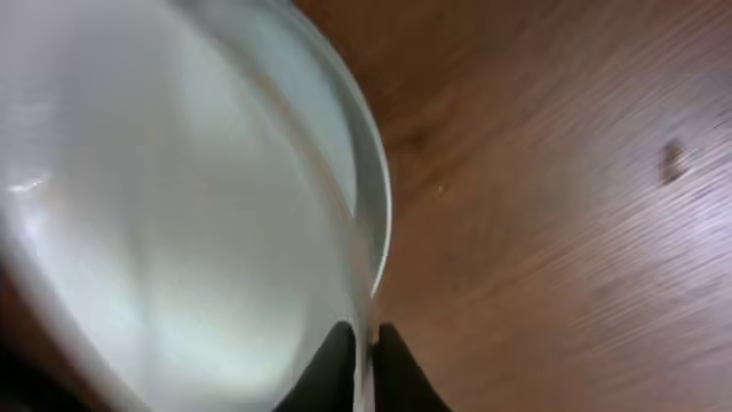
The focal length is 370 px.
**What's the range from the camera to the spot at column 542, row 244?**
0.166 meters.

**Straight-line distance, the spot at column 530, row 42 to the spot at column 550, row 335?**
I get 0.135 meters.

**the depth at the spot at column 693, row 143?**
It's 0.143 meters away.

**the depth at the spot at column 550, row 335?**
Its depth is about 0.180 meters.

